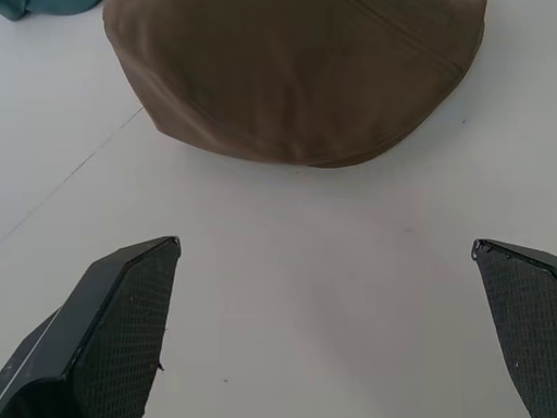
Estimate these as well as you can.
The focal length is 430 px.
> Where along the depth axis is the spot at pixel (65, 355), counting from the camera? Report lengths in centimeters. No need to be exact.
6
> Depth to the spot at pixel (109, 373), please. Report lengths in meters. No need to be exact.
0.06
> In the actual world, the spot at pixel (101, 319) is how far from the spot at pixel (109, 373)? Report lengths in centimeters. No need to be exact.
1
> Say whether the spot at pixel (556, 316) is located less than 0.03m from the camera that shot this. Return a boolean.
false
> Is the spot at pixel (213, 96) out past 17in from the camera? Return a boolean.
false
